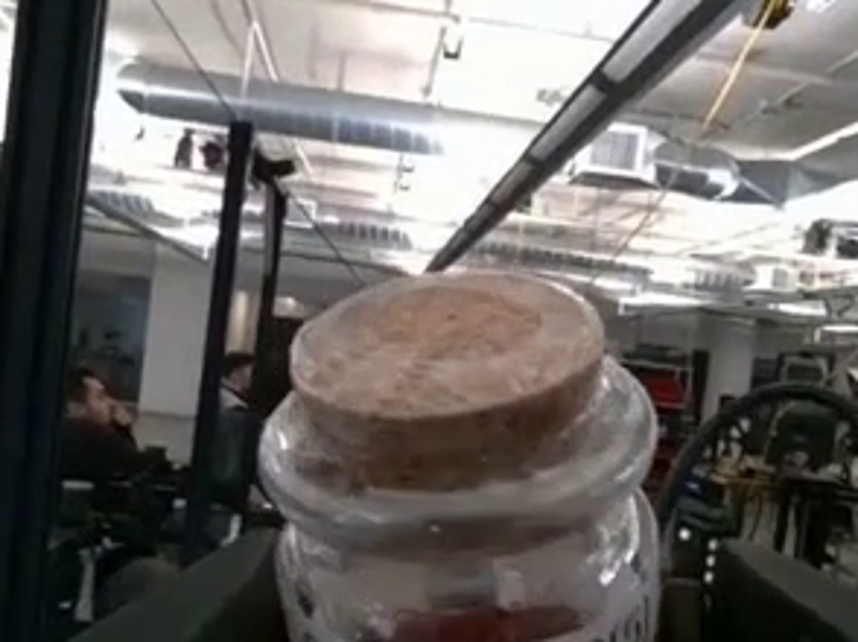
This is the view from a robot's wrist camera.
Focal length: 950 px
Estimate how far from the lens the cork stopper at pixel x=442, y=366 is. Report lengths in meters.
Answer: Approximately 0.086 meters.
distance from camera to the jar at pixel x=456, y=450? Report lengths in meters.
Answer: Approximately 0.082 meters.
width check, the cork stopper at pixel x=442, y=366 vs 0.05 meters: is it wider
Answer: No.
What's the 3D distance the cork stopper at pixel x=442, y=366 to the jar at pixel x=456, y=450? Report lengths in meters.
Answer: Approximately 0.009 meters.
